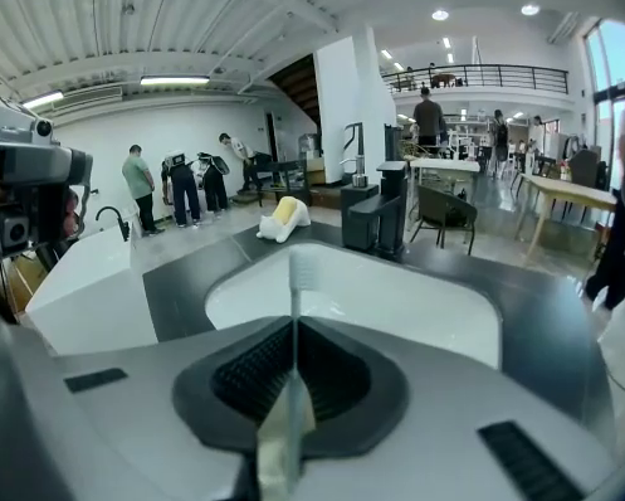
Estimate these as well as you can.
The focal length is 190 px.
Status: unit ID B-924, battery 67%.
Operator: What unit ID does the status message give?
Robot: The unit ID is B-924.
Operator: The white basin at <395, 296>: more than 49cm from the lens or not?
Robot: No
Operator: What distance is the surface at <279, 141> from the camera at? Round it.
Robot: 460cm
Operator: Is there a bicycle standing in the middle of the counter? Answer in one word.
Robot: No
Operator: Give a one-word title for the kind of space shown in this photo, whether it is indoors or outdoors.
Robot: Indoors
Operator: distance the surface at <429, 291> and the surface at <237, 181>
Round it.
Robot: 482cm
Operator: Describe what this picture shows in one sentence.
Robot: A gripper holds a slim, pale toothbrush-like object over a white basin set in a dark counter, with several people, tables and chairs in a large bright room behind it.
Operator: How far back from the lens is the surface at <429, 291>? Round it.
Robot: 28cm
